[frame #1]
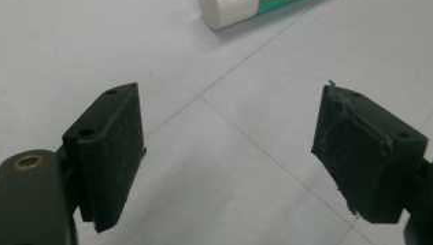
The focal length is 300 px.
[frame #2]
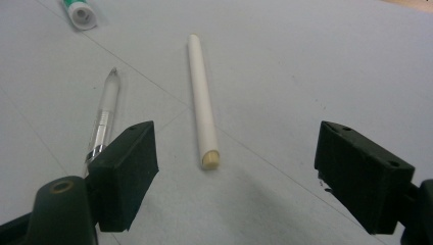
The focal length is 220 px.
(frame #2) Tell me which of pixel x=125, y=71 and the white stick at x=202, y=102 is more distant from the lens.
Pixel x=125, y=71.
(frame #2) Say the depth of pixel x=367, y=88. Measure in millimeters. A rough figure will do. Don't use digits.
One hundred ninety-one millimetres.
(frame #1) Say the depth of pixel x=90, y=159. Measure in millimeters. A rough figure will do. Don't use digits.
Seventy-three millimetres.
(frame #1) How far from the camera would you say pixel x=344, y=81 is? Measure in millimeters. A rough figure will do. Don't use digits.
One hundred sixty-six millimetres.
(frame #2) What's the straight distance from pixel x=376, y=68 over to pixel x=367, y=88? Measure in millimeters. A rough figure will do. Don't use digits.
Thirty-three millimetres.
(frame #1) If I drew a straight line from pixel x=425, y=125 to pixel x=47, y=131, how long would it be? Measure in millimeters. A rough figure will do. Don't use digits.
One hundred eighty-nine millimetres.
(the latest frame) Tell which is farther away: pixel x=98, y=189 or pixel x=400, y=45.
Pixel x=400, y=45.
